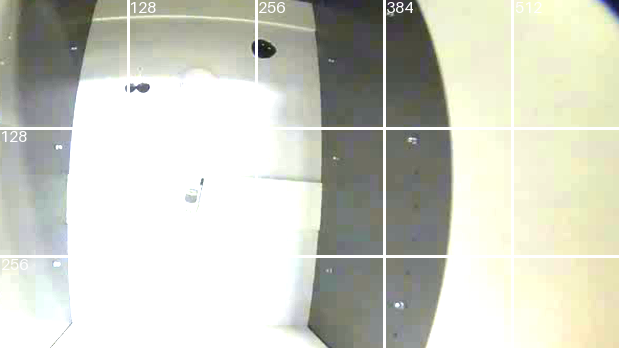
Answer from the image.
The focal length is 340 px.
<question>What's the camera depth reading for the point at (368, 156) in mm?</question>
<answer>Somewhere near 353 mm.</answer>
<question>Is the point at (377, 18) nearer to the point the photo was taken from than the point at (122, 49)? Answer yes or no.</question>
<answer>Yes.</answer>
